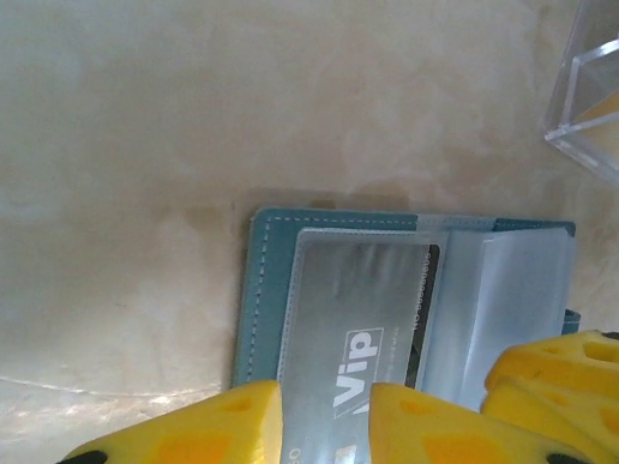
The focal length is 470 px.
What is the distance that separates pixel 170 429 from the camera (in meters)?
0.071

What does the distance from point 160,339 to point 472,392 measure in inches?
4.76

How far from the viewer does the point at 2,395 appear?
105 mm

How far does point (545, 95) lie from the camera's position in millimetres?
188

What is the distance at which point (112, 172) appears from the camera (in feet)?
0.354

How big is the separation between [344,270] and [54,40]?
0.091 meters

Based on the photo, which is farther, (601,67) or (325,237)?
(601,67)

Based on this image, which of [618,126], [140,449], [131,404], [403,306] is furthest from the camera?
[618,126]

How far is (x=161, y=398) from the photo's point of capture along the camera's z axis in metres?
0.126

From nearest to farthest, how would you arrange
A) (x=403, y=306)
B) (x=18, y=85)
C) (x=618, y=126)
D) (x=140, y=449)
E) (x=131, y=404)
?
(x=140, y=449)
(x=18, y=85)
(x=131, y=404)
(x=403, y=306)
(x=618, y=126)

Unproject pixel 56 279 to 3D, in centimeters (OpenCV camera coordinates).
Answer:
(-5.7, 1.1, 10.7)

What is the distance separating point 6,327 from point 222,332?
5.1 cm

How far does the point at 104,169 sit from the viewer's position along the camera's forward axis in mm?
107

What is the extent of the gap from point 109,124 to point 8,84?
2.0 centimetres

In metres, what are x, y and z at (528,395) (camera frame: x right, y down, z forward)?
(0.052, 0.039, 0.110)

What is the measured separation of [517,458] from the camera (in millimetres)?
62

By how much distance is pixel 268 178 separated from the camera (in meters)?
0.130

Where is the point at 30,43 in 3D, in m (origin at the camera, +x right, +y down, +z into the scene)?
(-0.056, -0.038, 0.095)

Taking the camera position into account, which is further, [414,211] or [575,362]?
[414,211]

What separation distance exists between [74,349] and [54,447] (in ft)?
0.082

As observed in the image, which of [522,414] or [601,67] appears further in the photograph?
[601,67]

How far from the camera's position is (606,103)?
0.585 ft

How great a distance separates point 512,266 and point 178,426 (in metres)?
0.143
